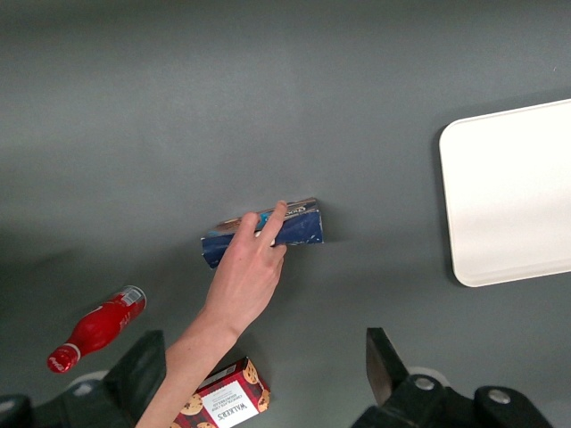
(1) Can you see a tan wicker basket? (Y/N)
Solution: N.
(2) What is the distance between the camera and point (548,22)? A rough figure will do.
Solution: 0.49 m.
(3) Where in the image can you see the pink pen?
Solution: Pink pen not visible.
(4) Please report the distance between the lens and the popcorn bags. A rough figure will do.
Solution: Popcorn bags not visible.
(5) Is the separation between the red bottle and the camera under 0.9 m? (Y/N)
Solution: Y.
